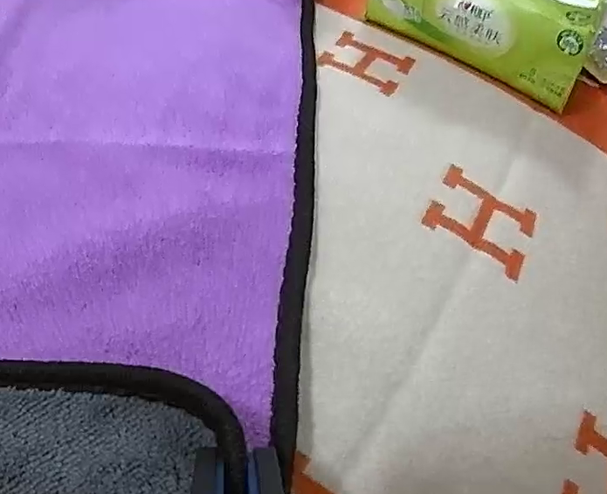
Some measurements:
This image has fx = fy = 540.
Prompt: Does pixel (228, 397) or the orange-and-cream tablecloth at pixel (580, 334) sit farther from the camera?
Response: orange-and-cream tablecloth at pixel (580, 334)

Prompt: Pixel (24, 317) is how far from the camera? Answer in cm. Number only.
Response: 15.7

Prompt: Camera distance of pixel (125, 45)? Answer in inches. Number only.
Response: 10.3

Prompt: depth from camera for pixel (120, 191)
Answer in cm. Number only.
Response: 19.6

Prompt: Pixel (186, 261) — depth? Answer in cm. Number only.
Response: 17.9

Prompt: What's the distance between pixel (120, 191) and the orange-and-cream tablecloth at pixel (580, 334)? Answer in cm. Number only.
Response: 18.8

